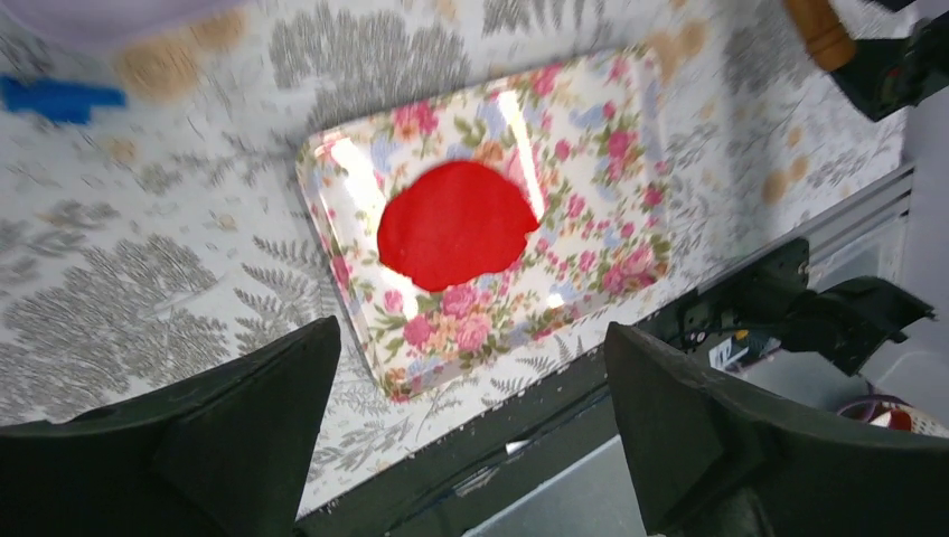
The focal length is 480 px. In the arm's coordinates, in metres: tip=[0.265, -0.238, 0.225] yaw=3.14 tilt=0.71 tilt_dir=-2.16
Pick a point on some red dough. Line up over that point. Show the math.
Red dough: at (459, 220)
Where the gripper would land: (341, 220)
Error right in the image ≈ 0.086 m
Error up in the image ≈ -0.007 m
Image right, in the arm's axes = (cos(yaw), sin(yaw)) = (cos(3.14), sin(3.14)) = (-1.000, 0.002)
Image up, in the arm's axes = (-sin(yaw), cos(yaw)) = (-0.002, -1.000)
Move = error right × image right + error up × image up = 0.086 × (-1.000, 0.002) + (-0.007) × (-0.002, -1.000) = (-0.086, 0.007) m
Target = tip + move = (0.265, -0.238) + (-0.086, 0.007) = (0.179, -0.231) m
Length of the move = √((-0.086)² + 0.007²) = 0.086 m
Lined up to begin with (within 0.02 m)? 0.086 ≥ 0.02, so no
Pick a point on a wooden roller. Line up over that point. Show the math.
Wooden roller: at (828, 44)
Where the gripper would land: (341, 220)
Error right in the image ≈ 0.375 m
Error up in the image ≈ 0.126 m
Image right, in the arm's axes = (cos(yaw), sin(yaw)) = (cos(3.14), sin(3.14)) = (-1.000, 0.002)
Image up, in the arm's axes = (-sin(yaw), cos(yaw)) = (-0.002, -1.000)
Move = error right × image right + error up × image up = 0.375 × (-1.000, 0.002) + 0.126 × (-0.002, -1.000) = (-0.375, -0.125) m
Target = tip + move = (0.265, -0.238) + (-0.375, -0.125) = (-0.110, -0.363) m
Length of the move = √((-0.375)² + (-0.125)²) = 0.395 m
Lined up to begin with (within 0.02 m)? 0.395 ≥ 0.02, so no
